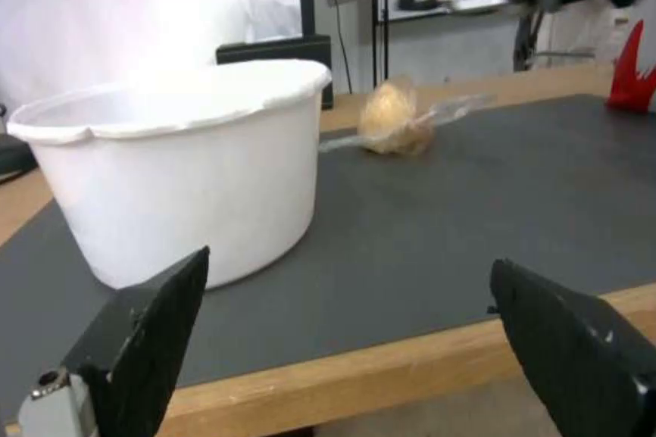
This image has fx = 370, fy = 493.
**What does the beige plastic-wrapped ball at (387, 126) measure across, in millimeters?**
70 millimeters

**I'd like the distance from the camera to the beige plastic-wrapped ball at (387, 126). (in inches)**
16.6 inches

